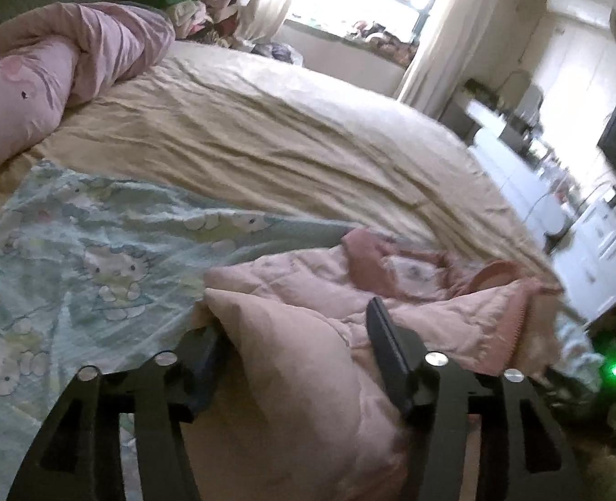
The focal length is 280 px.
The estimated depth of the spot at <138, 427> from the camera is 2 in.
Ranking the bed @ <300, 138> and the spot at <115, 250> by depth, the farther comes out as the bed @ <300, 138>.
Of the spot at <167, 289> and the spot at <401, 133>, the one in front from the camera's view is the spot at <167, 289>.
In this image, the depth of the spot at <128, 300> is roughly 10 in.
Comparing the spot at <240, 339> and the spot at <118, 125>, the more distant object is the spot at <118, 125>.
A straight line from the bed @ <300, 138> to the spot at <118, 125> would be 17 in long.
